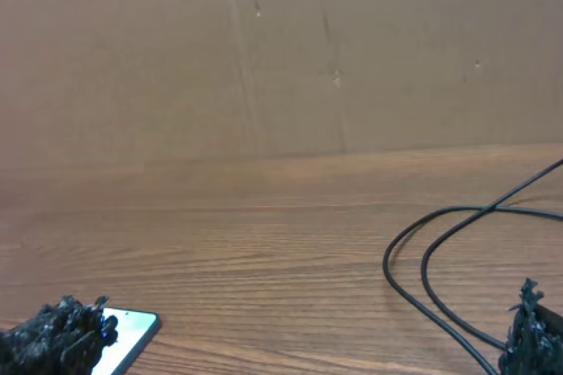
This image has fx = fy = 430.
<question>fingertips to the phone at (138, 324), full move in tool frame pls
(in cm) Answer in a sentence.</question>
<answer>It's 15.2 centimetres left, 21.2 centimetres down and 21.1 centimetres forward.</answer>
